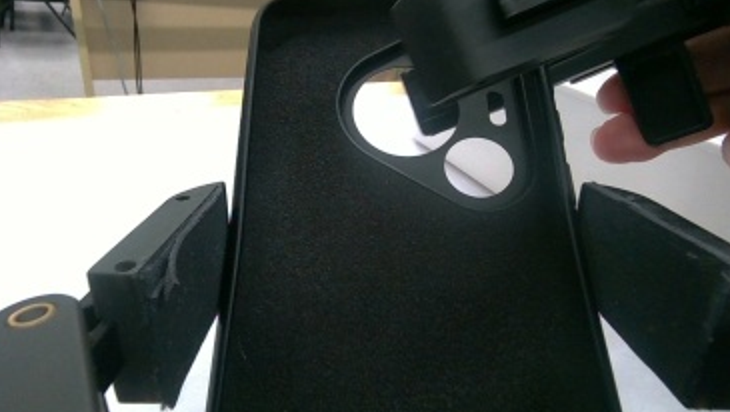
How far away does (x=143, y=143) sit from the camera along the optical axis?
0.32m

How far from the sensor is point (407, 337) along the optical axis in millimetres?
79

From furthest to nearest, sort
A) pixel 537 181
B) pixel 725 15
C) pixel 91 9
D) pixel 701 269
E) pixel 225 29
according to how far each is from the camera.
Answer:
pixel 225 29 → pixel 91 9 → pixel 725 15 → pixel 537 181 → pixel 701 269

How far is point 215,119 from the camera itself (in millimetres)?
370

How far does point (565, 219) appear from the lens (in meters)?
0.09

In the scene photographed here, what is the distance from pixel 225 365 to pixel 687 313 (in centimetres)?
7.6

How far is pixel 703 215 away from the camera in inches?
8.49

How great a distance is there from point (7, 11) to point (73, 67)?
845 millimetres

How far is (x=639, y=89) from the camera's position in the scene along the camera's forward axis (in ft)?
0.54

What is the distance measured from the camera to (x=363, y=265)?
0.08m

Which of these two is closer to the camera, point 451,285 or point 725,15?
point 451,285

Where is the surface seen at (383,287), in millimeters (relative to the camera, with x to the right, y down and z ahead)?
(3, 15, 83)

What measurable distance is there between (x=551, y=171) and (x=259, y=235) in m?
0.06

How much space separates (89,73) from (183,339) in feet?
5.07

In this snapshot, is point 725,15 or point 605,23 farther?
point 725,15

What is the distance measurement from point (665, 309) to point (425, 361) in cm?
4.0

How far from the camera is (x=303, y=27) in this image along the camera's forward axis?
0.11 m

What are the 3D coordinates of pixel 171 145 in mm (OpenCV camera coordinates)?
(-145, -45, 320)

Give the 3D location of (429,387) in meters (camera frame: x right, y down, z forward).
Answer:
(0.011, 0.031, 0.075)

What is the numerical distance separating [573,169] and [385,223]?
8.60 inches

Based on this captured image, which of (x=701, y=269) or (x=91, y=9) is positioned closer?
(x=701, y=269)

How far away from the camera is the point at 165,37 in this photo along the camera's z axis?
131.5 centimetres

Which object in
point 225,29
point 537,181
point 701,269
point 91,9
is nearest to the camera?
point 701,269
